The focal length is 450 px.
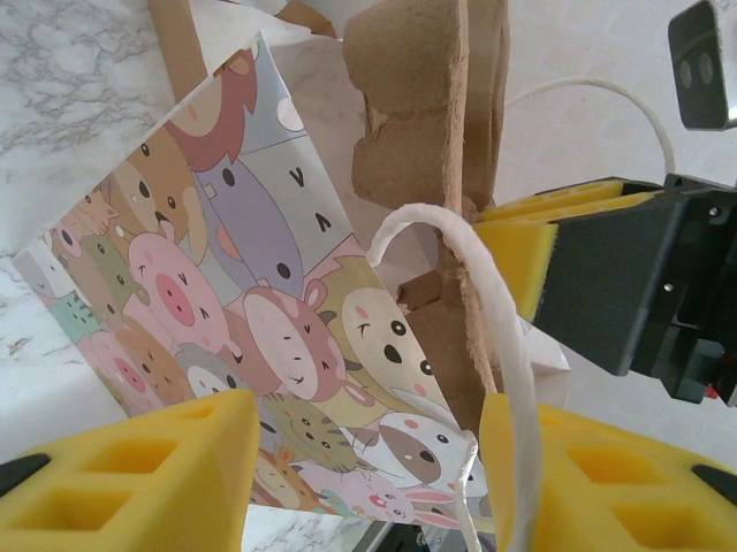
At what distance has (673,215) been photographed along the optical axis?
5.14 inches

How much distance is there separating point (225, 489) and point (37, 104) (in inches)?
14.28

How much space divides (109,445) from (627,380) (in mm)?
628

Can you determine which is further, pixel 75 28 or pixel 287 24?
pixel 287 24

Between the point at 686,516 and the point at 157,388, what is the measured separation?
267mm

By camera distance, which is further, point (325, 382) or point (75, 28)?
point (75, 28)

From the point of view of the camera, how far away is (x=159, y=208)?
17.7 centimetres

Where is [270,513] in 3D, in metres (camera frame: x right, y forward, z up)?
(-0.084, 0.389, -0.208)

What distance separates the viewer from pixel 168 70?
41.1cm

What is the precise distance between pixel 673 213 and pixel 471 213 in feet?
0.249

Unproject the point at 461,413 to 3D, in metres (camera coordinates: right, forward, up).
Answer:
(0.033, 0.159, -0.049)

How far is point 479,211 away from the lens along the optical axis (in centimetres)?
20.8

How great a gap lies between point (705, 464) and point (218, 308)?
167mm

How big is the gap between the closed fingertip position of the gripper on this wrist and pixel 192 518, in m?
0.041

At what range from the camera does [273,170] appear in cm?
13.8

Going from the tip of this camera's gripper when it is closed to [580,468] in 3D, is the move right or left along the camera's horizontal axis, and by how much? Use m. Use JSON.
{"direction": "right", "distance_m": 0.030}

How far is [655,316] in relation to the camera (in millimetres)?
143

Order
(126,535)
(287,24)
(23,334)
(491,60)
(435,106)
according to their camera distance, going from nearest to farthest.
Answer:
(126,535)
(435,106)
(491,60)
(23,334)
(287,24)

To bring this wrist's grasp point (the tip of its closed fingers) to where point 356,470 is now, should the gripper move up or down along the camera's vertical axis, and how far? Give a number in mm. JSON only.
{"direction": "down", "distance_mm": 60}

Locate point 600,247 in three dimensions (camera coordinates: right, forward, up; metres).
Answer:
(0.072, 0.139, 0.008)

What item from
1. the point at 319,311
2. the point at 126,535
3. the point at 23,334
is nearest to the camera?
the point at 126,535

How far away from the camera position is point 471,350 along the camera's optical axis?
0.512 feet

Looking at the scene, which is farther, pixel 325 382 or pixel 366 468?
pixel 366 468

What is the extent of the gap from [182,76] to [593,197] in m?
0.367

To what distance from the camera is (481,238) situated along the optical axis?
6.43 inches

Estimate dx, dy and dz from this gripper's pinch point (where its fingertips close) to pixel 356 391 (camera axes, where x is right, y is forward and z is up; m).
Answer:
(-0.005, 0.076, -0.015)

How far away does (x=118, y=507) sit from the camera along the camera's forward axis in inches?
2.25
